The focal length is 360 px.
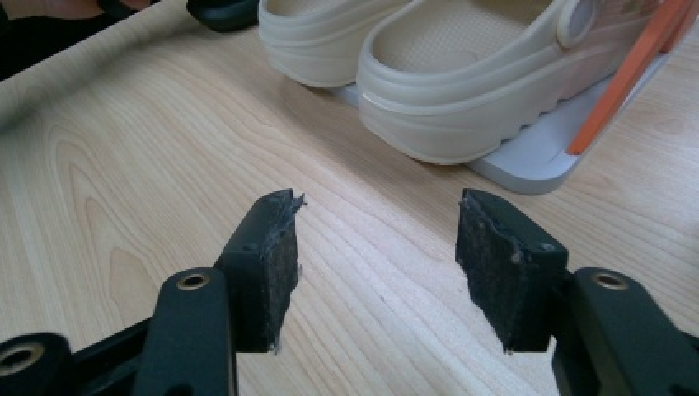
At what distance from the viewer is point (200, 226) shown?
0.219 metres

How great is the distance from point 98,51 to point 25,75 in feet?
0.261

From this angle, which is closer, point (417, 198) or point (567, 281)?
point (567, 281)

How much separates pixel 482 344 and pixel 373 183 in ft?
0.339

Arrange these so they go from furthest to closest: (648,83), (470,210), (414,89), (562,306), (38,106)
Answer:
(38,106) > (648,83) > (414,89) > (470,210) > (562,306)

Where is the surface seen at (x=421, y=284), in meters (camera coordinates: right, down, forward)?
(0.035, 0.042, 0.174)

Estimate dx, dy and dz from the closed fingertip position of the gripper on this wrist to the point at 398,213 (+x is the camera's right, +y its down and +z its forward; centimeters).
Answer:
(1.9, 0.2, 8.8)

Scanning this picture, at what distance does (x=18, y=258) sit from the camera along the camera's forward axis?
23.1 cm

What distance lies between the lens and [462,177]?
0.207 meters

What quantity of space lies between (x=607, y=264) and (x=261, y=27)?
0.788 ft

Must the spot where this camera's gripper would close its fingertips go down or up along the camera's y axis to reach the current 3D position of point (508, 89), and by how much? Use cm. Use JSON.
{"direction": "up", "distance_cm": 5.7}

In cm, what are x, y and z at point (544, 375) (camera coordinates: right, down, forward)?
(7.9, 7.1, 14.3)

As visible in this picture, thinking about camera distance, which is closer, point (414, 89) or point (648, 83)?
point (414, 89)

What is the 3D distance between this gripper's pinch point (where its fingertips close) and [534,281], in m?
0.051

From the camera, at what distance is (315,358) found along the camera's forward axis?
0.162 m

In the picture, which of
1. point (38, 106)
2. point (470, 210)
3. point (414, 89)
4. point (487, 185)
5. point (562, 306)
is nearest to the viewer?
point (562, 306)

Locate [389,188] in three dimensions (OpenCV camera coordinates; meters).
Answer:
(0.024, -0.005, 0.211)

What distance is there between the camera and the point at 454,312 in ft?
0.536

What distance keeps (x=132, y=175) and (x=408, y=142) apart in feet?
0.661

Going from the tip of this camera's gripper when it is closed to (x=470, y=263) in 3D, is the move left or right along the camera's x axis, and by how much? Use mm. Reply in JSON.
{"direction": "right", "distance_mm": 24}

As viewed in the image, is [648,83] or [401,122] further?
[648,83]

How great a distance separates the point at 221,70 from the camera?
1.048 ft

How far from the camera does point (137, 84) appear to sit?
331 millimetres

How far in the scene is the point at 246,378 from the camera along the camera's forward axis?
16.1 centimetres

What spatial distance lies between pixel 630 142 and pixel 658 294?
3.60 inches

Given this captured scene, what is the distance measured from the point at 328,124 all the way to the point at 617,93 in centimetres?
16.5

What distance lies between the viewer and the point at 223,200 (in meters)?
0.228
